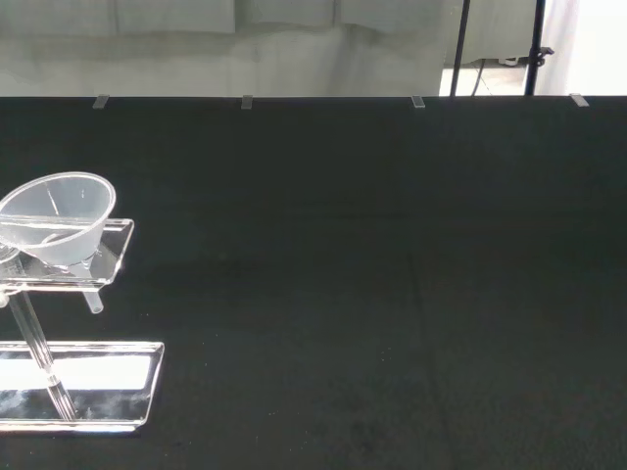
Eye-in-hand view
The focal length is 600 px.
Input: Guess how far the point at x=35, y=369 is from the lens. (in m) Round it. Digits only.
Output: 0.59
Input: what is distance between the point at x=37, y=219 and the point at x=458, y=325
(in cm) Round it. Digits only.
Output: 43
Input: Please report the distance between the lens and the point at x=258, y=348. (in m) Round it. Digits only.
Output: 0.63
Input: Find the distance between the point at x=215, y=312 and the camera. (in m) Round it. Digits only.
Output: 0.66
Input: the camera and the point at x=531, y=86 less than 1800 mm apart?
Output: Yes
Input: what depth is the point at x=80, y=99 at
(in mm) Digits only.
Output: 1026
